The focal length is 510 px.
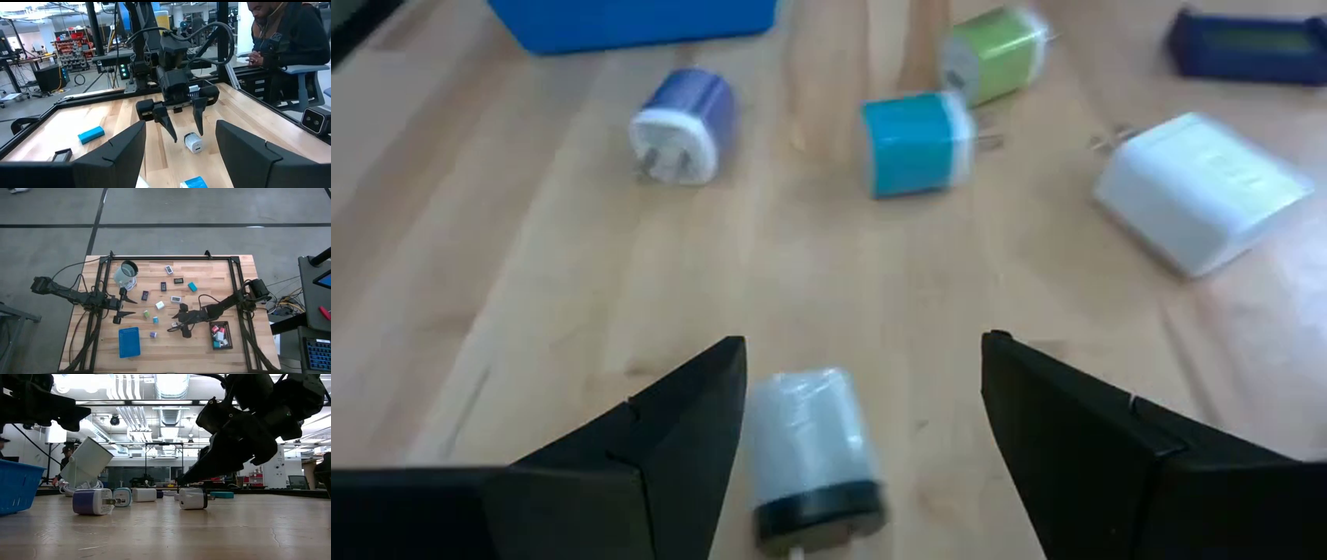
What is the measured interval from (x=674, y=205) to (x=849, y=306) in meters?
0.081

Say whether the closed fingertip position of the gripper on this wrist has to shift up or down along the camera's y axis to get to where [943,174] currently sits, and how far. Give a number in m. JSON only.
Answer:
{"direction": "up", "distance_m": 0.055}

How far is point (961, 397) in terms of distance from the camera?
0.146 m

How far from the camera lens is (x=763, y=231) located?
0.185 m

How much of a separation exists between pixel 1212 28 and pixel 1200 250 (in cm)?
13.8

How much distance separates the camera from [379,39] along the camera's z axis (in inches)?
10.82

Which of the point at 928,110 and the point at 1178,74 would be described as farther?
the point at 1178,74

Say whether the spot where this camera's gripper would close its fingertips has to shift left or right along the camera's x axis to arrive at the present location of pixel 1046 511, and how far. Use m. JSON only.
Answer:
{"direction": "right", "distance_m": 0.025}

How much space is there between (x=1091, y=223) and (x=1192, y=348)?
5.3cm

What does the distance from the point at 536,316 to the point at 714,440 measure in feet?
0.375

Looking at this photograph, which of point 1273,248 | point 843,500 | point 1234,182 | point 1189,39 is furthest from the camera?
point 1189,39

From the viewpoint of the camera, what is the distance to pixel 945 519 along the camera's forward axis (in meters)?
0.127

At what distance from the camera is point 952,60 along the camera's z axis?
215 mm

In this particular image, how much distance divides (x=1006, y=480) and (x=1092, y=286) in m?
0.073

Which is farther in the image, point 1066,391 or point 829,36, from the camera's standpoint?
point 829,36

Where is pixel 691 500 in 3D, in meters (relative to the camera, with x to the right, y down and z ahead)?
(-0.020, 0.033, 0.074)

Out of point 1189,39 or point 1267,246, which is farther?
point 1189,39

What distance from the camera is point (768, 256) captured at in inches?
7.03

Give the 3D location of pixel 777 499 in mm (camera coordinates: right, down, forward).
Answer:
(-10, 47, 106)

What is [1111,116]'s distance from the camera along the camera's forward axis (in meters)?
0.216

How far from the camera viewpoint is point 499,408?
0.148 m

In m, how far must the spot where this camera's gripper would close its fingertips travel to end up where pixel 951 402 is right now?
0.047

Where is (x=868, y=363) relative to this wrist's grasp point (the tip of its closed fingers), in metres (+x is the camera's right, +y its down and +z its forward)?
(0.002, 0.007, 0.044)

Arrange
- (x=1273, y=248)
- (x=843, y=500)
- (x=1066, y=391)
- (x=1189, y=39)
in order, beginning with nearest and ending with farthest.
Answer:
(x=1066, y=391)
(x=843, y=500)
(x=1273, y=248)
(x=1189, y=39)

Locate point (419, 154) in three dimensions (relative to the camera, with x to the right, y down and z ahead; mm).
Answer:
(-176, -53, 217)

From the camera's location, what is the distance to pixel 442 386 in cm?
15.3

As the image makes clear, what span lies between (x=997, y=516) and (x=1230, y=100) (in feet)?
0.697
